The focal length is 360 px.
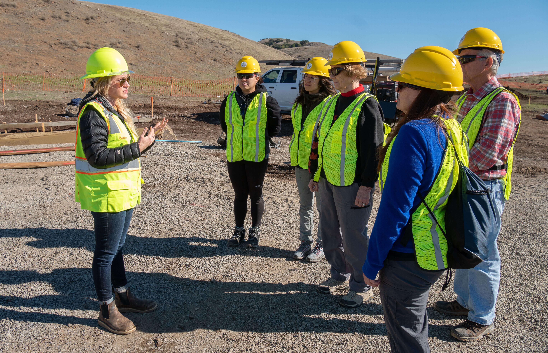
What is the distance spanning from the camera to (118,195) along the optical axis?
2.58 metres

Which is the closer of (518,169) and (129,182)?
(129,182)

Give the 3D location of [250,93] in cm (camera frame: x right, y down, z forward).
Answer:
(-27, -94, 407)

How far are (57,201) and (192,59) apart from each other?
44173mm

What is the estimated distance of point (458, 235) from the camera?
164cm

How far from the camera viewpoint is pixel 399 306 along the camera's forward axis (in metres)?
1.79

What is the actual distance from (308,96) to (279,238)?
1.85 m

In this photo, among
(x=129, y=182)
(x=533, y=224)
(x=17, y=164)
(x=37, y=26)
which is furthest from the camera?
(x=37, y=26)

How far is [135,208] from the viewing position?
217 inches

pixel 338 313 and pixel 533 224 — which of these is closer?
pixel 338 313

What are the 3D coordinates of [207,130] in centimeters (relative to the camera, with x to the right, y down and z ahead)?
(-244, -169, 1315)

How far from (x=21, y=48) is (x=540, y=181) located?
42.3m

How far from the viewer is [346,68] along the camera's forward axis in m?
2.92

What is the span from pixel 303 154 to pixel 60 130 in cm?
987

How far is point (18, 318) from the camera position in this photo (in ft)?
9.65

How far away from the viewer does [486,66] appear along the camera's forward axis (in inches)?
107

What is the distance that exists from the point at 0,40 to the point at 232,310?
147 ft

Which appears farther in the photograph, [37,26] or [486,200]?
[37,26]

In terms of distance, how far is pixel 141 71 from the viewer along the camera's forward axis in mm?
36125

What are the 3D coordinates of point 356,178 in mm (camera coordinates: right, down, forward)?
(669, 19, 2910)

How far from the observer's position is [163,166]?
7637mm

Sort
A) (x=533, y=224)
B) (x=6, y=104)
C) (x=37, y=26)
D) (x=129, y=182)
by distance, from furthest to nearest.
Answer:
1. (x=37, y=26)
2. (x=6, y=104)
3. (x=533, y=224)
4. (x=129, y=182)

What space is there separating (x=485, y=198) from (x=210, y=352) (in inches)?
83.4
